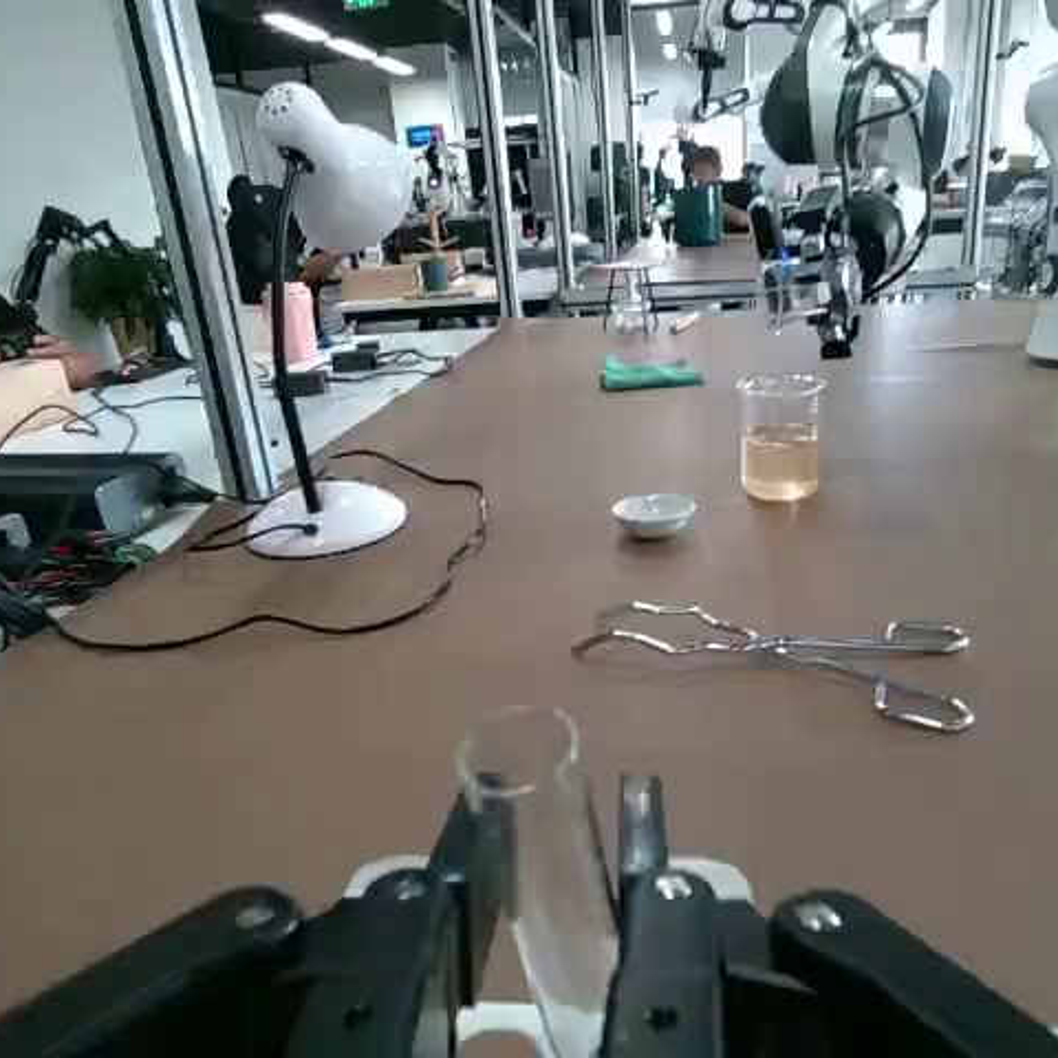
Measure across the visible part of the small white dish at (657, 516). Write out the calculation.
True size ≈ 6.0 cm
Edges: (616, 516), (691, 516)
Size in pixels = 691 - 616 = 75 px
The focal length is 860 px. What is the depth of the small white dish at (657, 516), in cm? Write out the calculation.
Depth = focal length · true size / size in pixels = 860 · 6.0 / 75 = 68.8 cm
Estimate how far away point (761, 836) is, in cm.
37.0
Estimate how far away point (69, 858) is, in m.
0.388
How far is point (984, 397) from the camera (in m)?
1.045
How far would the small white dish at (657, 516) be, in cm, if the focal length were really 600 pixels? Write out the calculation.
Depth = focal length · true size / size in pixels = 600 · 6.0 / 75 = 48.0 cm
